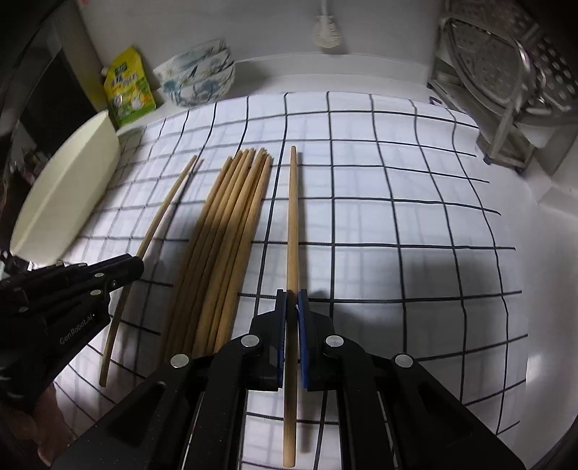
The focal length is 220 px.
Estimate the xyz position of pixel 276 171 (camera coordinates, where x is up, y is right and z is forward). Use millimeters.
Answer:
(66, -12, 187)

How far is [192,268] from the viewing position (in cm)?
15.0

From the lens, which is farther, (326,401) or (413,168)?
(413,168)

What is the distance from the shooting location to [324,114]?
20.4 cm

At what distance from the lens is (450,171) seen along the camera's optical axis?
0.165 m

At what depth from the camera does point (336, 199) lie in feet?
0.543

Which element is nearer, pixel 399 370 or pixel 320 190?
pixel 399 370

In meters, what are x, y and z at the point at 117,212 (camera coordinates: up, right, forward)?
(0.040, -0.201, 0.199)

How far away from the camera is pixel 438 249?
135mm

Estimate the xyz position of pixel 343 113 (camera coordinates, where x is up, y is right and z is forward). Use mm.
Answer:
(139, 55, 199)

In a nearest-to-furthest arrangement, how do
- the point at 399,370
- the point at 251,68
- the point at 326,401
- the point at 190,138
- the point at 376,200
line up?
the point at 399,370, the point at 326,401, the point at 376,200, the point at 190,138, the point at 251,68

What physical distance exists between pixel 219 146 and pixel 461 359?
288mm

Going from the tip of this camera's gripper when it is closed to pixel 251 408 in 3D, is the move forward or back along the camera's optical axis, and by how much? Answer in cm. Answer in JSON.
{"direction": "back", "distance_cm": 2.3}

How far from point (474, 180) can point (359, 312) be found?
17.8 centimetres

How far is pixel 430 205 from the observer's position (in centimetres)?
15.1

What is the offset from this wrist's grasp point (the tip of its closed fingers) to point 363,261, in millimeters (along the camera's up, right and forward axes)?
(27, 47, 11)

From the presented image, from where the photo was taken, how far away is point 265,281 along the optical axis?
0.471 ft

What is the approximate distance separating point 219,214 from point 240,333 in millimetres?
91

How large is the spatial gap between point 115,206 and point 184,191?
0.111 metres

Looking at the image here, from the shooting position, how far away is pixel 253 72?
30.3 centimetres

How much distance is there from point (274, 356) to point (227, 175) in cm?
16.4

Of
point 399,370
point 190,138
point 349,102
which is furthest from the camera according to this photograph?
point 190,138

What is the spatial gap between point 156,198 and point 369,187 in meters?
0.203

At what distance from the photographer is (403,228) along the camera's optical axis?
0.480ft

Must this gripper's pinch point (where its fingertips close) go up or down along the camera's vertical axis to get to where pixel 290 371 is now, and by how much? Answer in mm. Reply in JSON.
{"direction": "down", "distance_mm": 28}

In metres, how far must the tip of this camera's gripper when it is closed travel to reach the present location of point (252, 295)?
0.028

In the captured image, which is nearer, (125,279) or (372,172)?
(125,279)
